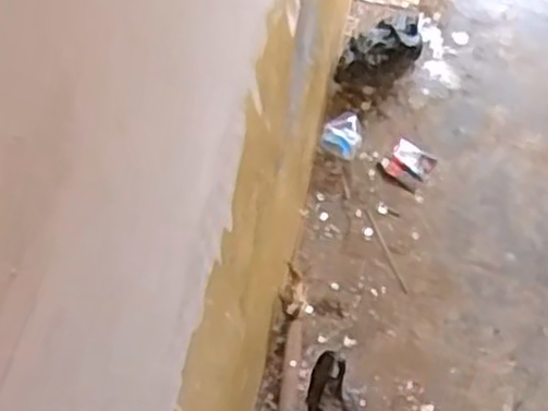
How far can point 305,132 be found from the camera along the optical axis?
140.8 cm

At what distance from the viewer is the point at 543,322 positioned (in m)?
1.40

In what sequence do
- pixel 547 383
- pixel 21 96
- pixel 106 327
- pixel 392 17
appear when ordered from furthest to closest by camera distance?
pixel 392 17 → pixel 547 383 → pixel 106 327 → pixel 21 96

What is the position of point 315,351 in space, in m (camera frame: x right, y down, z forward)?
(0.072, 0.248, 1.380)

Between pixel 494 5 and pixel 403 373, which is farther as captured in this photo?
pixel 494 5

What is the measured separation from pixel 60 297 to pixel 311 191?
3.177 feet

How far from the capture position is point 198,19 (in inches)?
30.32

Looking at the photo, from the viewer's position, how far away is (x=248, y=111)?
1017mm

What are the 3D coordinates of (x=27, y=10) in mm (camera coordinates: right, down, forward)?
(-136, -108, 488)

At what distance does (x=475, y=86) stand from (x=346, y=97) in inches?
9.89

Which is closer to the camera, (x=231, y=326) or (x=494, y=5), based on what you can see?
(x=231, y=326)

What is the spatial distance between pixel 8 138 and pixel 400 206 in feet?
3.59

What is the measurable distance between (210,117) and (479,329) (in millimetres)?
748

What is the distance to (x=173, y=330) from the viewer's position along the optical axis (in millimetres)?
841

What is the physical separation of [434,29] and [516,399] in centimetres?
76.7

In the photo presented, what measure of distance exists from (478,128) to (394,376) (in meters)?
0.51

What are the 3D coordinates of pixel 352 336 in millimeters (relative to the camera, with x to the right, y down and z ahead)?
(136, 225, 1399)

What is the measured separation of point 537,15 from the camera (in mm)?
1705

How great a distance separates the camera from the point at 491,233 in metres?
1.48

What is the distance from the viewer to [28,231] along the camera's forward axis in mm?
519

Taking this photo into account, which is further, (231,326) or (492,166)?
(492,166)

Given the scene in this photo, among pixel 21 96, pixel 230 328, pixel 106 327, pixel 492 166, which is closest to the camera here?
pixel 21 96

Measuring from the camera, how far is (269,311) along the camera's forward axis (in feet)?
4.46
